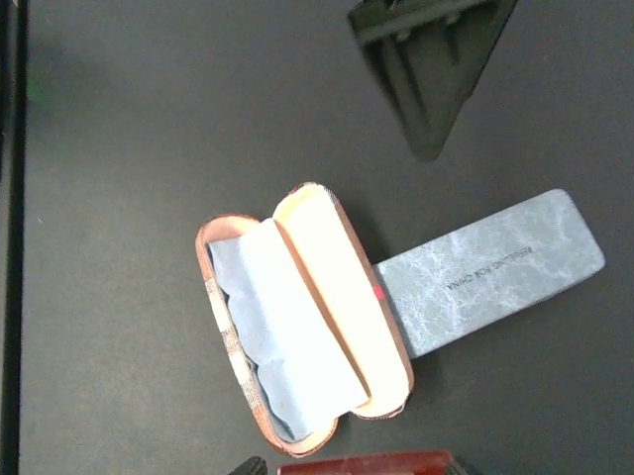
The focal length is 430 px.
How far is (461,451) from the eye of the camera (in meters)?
0.28

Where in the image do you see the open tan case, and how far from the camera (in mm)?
(300, 317), 286 mm

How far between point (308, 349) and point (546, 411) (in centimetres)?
17.2

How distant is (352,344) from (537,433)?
144 millimetres

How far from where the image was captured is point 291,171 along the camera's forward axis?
340mm

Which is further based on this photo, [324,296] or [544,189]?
[544,189]

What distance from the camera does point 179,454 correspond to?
0.932ft

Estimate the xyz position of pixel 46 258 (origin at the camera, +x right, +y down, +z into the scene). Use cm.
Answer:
(-19.5, 1.5, 32.3)

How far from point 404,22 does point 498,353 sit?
232 mm

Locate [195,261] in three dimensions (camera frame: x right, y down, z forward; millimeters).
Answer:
(-88, 18, 321)

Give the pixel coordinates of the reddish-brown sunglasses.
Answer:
(369, 463)

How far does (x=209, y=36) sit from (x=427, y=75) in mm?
251

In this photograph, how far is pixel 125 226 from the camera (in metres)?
0.33

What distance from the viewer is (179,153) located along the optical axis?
0.34 metres

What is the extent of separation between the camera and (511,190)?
33.2 centimetres

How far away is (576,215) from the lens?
11.42 inches

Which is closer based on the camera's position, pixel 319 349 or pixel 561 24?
pixel 319 349

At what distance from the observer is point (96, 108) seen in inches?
14.10

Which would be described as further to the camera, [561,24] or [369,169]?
[561,24]

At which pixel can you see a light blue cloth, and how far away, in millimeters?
(280,336), 282 millimeters
